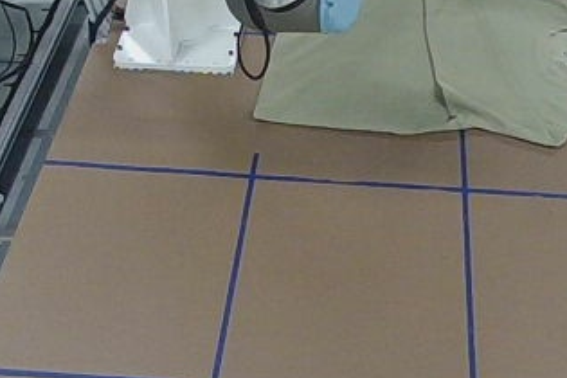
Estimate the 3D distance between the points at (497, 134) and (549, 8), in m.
0.420
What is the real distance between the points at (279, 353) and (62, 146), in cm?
61.0
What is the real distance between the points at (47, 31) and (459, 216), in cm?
201.9
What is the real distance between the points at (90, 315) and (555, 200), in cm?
83.7
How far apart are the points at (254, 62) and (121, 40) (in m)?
0.296
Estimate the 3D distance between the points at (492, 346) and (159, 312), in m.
0.542
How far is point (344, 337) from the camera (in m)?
1.065
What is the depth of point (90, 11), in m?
1.418
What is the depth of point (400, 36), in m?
1.474
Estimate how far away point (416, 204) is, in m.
1.218
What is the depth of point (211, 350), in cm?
105.5
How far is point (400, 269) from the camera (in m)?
1.144
